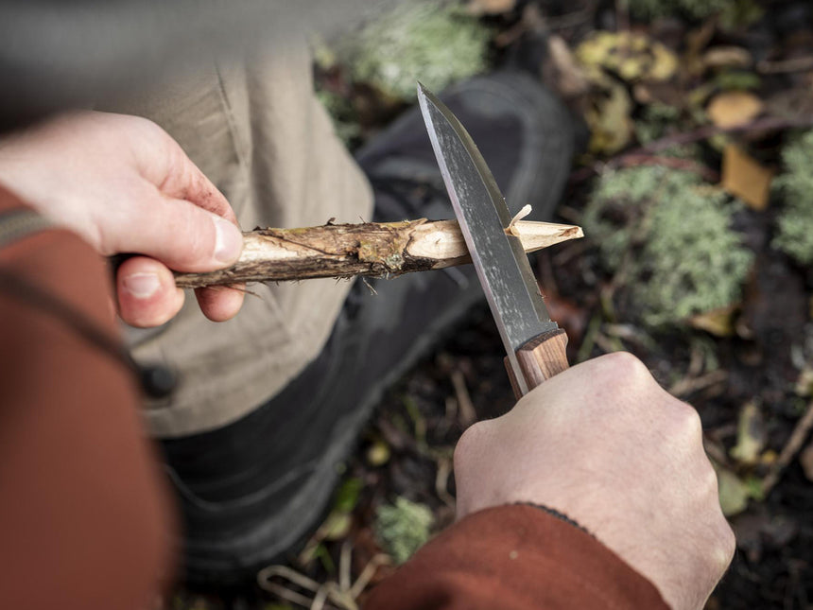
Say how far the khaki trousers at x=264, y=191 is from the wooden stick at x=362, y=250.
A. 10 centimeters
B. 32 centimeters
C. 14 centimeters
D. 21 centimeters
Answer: A. 10 centimeters
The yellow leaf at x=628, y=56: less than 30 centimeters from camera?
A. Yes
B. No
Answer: B. No
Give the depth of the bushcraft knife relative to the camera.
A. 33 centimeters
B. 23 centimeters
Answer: A. 33 centimeters
